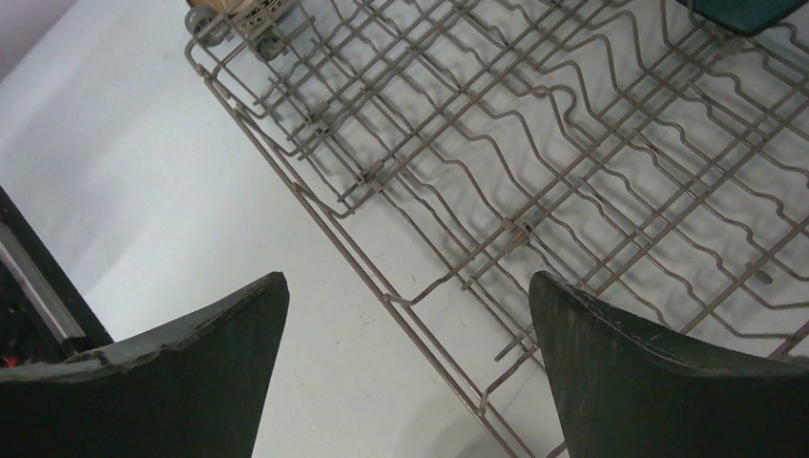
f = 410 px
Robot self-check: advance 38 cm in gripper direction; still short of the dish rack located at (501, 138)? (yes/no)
no
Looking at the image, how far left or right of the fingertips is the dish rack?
right by 8.1 cm
